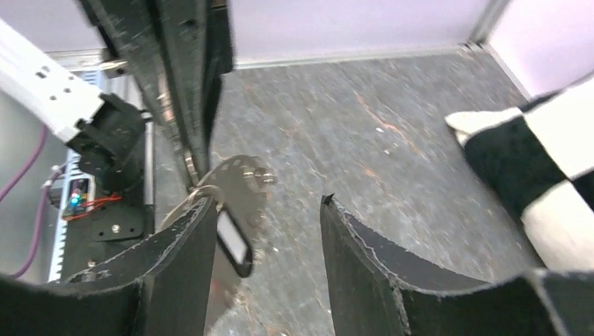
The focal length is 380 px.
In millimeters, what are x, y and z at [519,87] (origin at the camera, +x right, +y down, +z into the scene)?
(441, -161, 779)

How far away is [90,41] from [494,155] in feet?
2.355

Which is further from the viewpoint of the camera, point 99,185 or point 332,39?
point 332,39

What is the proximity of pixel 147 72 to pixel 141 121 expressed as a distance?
1.077 feet

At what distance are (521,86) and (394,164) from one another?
0.361 meters

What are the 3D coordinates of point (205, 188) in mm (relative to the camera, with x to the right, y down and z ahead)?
(-46, 10, 187)

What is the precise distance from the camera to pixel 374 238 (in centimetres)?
10.1

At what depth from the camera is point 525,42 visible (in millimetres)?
788

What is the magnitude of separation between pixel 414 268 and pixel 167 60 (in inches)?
5.58

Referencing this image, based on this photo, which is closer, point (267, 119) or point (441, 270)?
point (441, 270)

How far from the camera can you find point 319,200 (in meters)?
0.575

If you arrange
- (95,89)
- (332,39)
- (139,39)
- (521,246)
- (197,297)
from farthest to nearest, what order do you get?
(332,39) → (521,246) → (95,89) → (139,39) → (197,297)

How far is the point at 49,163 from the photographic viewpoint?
1.808 feet

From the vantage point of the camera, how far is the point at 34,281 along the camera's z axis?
17.91 inches

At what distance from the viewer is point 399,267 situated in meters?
0.081

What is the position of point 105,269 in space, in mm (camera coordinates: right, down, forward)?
(-40, 21, 77)

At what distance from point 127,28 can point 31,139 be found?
1.764ft

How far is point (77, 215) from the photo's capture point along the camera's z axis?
50.1cm

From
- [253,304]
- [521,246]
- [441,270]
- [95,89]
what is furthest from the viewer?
[521,246]

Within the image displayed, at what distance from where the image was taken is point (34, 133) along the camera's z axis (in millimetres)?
578

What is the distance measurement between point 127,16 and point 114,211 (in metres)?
0.415

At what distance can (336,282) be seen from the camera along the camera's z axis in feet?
0.357

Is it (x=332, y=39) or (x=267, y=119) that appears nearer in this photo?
(x=267, y=119)
